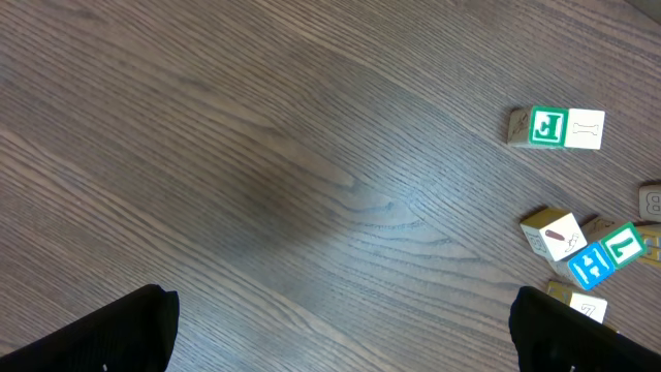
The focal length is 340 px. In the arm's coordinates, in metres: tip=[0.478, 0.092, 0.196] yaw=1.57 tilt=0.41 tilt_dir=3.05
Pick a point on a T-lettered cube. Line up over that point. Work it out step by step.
T-lettered cube: at (552, 228)
Spot straight below the gripper: (321, 215)
Error right in the image ≈ 0.186 m
Error up in the image ≈ -0.006 m
Image right, in the arm's axes = (cos(yaw), sin(yaw)) = (cos(1.57), sin(1.57)) = (0.001, 1.000)
Image up, in the arm's axes = (-sin(yaw), cos(yaw)) = (-1.000, 0.001)
Move = error right * image right + error up * image up = 0.186 * (0.001, 1.000) + (-0.006) * (-1.000, 0.001) = (0.006, 0.186) m
Target = tip + move = (0.478, 0.092) + (0.006, 0.186) = (0.484, 0.278) m
Distance to move = sqrt(0.006^2 + 0.186^2) = 0.186 m
Lined up before moving (within 0.02 m)? 0.186 >= 0.02, so no
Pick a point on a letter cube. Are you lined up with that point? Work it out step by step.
Letter cube: at (589, 268)
Spot straight below the gripper: (321, 215)
Error right in the image ≈ 0.217 m
Error up in the image ≈ -0.037 m
Image right, in the arm's axes = (cos(yaw), sin(yaw)) = (cos(1.57), sin(1.57)) = (0.001, 1.000)
Image up, in the arm's axes = (-sin(yaw), cos(yaw)) = (-1.000, 0.001)
Move = error right * image right + error up * image up = 0.217 * (0.001, 1.000) + (-0.037) * (-1.000, 0.001) = (0.037, 0.217) m
Target = tip + move = (0.478, 0.092) + (0.037, 0.217) = (0.515, 0.309) m
Distance to move = sqrt(0.037^2 + 0.217^2) = 0.220 m
Lined up (within 0.02 m)? 0.220 >= 0.02, so no
